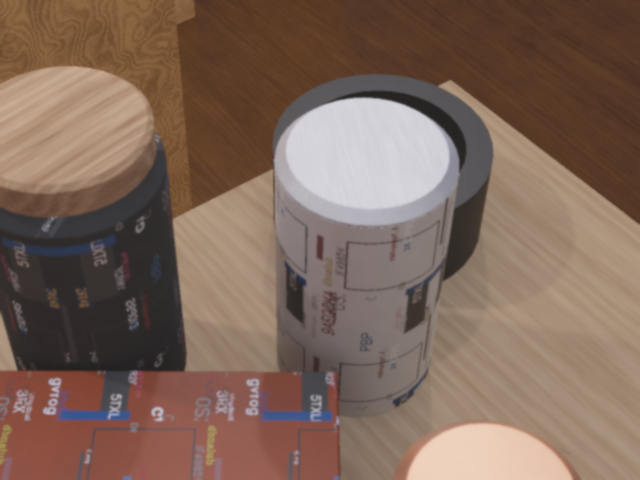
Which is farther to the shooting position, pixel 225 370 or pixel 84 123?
pixel 225 370

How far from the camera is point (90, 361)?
42.4cm

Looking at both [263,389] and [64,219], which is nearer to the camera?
[64,219]

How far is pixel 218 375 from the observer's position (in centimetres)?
42.2

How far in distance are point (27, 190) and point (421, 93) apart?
0.23 metres

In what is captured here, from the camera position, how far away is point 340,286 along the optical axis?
0.41 m

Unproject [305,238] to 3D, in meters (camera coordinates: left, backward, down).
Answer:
(0.005, -0.399, -0.001)

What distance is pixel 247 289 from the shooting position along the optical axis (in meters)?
0.52

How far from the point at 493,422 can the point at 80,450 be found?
6.26 inches

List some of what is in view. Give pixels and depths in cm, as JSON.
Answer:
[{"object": "jar", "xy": [86, 227], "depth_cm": 37.6}]

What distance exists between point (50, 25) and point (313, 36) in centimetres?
120.0

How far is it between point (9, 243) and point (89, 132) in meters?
0.05

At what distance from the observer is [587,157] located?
180.2 cm

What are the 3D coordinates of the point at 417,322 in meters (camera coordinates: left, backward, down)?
(-0.037, -0.434, 0.032)

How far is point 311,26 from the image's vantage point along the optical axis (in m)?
2.02

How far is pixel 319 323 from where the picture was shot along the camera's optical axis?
0.43 meters

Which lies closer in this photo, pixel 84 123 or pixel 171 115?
pixel 84 123

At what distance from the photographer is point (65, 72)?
1.318ft
